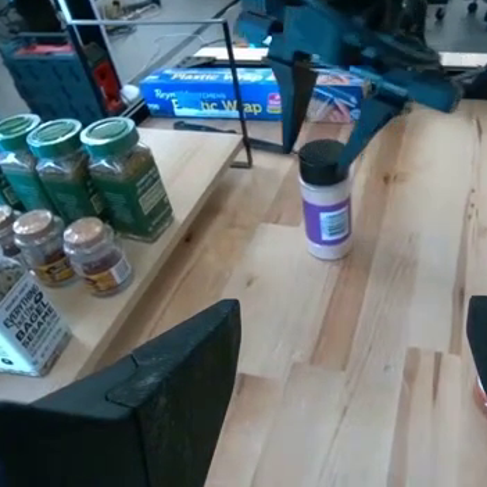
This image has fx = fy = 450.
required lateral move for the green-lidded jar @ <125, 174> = left
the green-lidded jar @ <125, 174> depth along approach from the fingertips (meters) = 0.27
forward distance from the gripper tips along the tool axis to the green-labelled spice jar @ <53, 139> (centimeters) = 27
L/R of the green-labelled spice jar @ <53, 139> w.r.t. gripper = left
